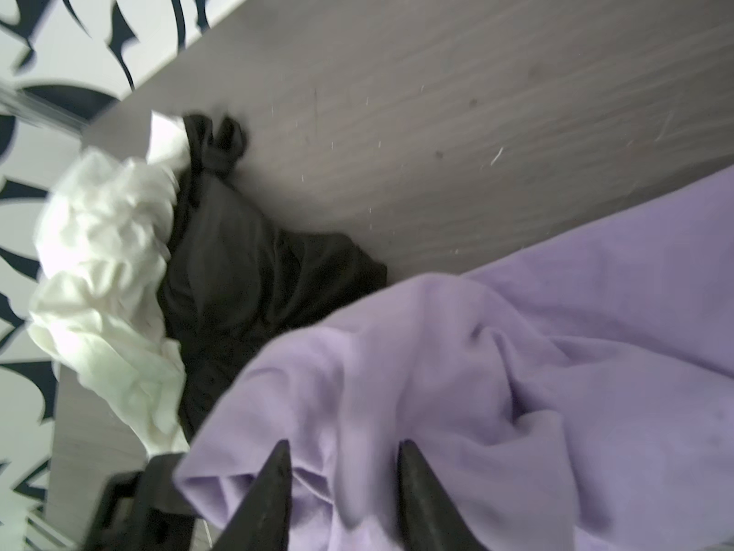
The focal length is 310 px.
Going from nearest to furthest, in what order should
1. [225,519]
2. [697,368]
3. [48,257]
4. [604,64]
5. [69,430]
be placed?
[225,519]
[697,368]
[604,64]
[48,257]
[69,430]

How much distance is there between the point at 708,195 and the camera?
0.173 meters

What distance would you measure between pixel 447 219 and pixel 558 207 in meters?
0.072

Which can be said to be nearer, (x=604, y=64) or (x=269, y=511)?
(x=269, y=511)

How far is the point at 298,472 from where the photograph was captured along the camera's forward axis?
0.103 metres

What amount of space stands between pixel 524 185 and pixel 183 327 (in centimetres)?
34.2

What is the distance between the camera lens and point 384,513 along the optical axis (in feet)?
0.274

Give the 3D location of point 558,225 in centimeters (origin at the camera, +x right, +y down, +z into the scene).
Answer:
(12.6, -3.1, 21.3)

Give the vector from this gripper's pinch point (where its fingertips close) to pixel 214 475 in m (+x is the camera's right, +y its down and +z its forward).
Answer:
(-0.044, 0.011, 0.006)

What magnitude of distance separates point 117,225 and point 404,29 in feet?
1.070

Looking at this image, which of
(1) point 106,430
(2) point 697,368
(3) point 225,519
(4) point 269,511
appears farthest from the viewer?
(1) point 106,430

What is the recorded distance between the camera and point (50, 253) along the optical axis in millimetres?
272

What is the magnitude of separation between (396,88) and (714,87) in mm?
204

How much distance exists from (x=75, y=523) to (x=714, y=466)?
743mm

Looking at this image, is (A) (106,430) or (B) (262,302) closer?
(B) (262,302)

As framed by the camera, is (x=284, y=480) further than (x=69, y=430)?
No

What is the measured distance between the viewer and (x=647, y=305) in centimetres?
17.7

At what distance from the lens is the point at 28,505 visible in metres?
0.535

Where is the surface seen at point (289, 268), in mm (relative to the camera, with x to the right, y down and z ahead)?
(-69, -5, 268)

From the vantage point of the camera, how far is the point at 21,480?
0.532m

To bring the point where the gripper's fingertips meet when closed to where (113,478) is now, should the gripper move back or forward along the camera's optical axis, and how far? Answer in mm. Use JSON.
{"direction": "forward", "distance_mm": 42}

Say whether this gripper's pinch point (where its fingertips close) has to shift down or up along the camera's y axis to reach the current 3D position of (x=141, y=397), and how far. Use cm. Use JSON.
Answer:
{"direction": "down", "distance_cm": 6.9}

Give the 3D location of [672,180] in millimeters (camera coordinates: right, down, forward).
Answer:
(175, -51, 191)

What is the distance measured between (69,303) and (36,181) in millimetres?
567

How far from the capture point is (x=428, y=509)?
0.230 ft

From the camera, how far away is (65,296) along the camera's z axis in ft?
0.879

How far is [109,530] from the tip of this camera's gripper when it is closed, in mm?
117
